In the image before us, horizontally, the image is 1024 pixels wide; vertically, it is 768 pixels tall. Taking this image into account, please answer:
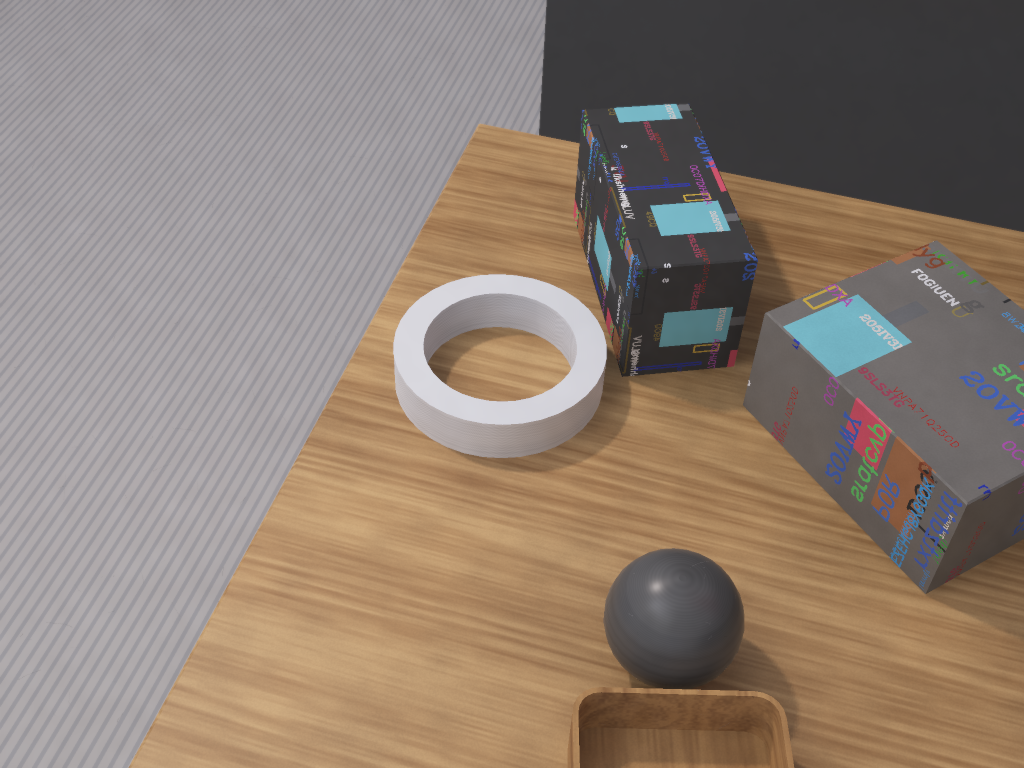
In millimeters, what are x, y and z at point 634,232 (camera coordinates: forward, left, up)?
(615, -59, 73)

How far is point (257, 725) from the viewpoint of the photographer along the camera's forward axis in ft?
1.67

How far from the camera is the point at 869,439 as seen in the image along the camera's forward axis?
1.829 ft

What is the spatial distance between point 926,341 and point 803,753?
19.6 cm

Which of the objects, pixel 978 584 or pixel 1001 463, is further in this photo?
pixel 978 584

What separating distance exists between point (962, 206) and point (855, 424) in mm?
485

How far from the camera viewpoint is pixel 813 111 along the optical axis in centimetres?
95.9

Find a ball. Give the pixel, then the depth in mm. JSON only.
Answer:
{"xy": [674, 619], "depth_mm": 489}

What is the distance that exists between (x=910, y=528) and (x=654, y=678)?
140mm

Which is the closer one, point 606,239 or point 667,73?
point 606,239

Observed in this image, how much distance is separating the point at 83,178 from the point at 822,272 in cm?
155.0

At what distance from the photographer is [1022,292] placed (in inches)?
27.76

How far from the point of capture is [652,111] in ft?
2.25

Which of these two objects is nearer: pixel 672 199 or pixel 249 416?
pixel 672 199

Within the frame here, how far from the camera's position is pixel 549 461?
0.61 m

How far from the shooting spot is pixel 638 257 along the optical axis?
0.60 m

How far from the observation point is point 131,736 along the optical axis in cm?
133.9

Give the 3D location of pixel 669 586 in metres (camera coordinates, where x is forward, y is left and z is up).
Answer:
(0.494, -0.061, -0.079)
